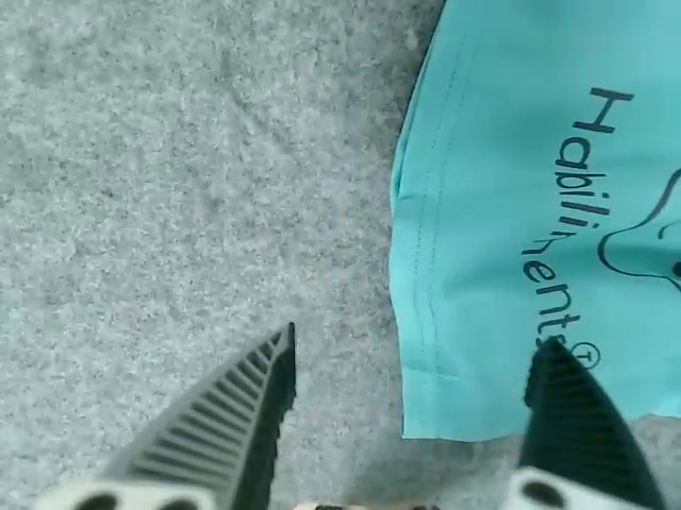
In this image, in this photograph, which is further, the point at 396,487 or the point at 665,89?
the point at 396,487

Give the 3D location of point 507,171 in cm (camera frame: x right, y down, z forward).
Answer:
(6.4, -2.9, 17.6)

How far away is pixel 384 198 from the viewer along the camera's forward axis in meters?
0.185

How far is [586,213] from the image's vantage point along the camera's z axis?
18.3 centimetres

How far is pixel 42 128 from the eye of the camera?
16.9cm

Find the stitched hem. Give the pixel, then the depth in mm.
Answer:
(425,309), 199 mm

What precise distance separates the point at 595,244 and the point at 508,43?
0.281 feet

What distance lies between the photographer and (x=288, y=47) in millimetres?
158

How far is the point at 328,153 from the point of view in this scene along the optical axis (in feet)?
0.576

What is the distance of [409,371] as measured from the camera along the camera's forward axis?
21.2 centimetres

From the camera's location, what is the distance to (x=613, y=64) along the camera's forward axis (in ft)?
0.526

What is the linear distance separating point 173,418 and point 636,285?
18.5 cm

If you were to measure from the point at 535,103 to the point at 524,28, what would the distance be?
25 millimetres

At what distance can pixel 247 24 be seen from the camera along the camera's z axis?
0.505 ft

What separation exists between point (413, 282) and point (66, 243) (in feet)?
0.447

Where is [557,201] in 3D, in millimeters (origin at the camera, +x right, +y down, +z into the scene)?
(85, -19, 181)
